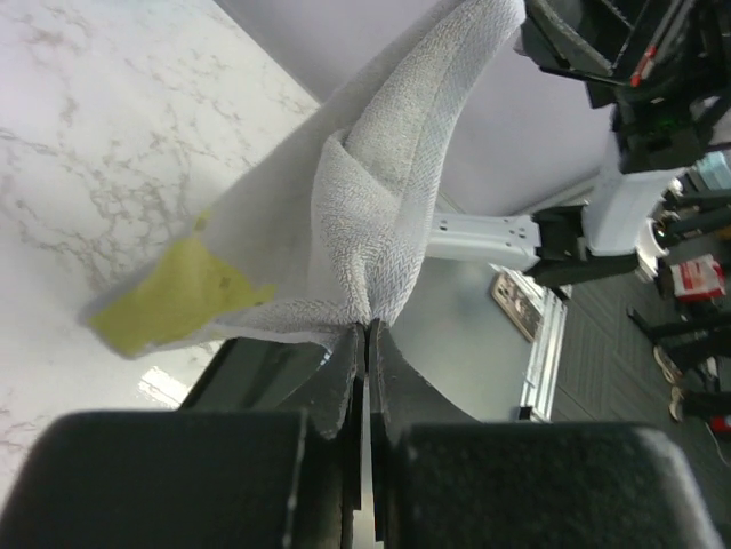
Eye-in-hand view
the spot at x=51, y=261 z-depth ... 45.3 cm
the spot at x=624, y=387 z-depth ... 237.3 cm
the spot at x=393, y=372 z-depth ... 10.1 cm
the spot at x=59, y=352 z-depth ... 43.4 cm
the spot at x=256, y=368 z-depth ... 54.7 cm
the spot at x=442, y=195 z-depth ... 87.7 cm
